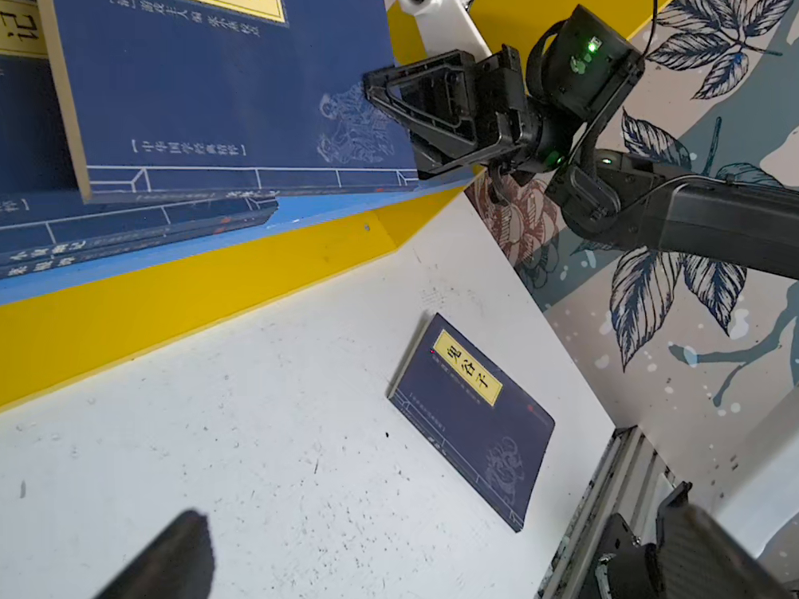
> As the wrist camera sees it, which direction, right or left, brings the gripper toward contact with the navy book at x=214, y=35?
left
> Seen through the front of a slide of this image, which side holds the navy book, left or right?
left
